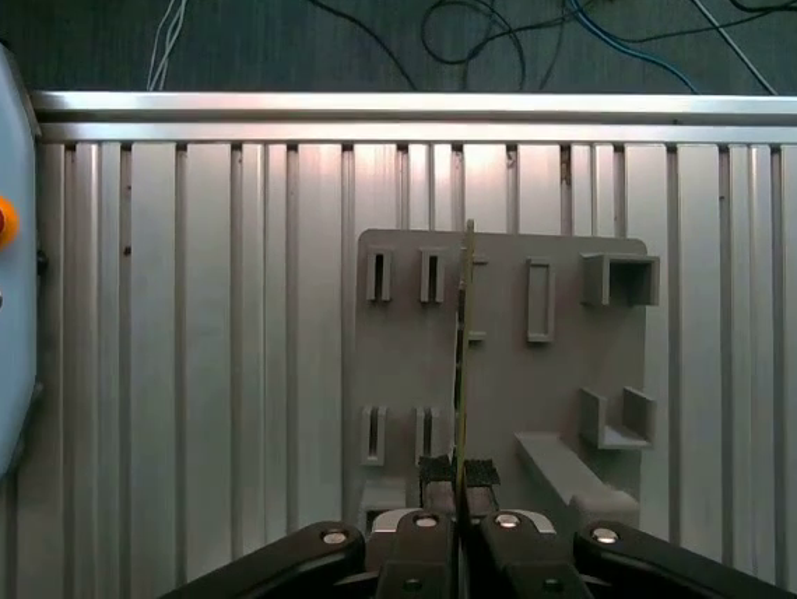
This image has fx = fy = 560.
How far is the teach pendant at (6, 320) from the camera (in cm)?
37.0
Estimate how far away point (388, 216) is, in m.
0.399
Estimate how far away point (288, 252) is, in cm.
39.9
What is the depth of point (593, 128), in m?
0.404
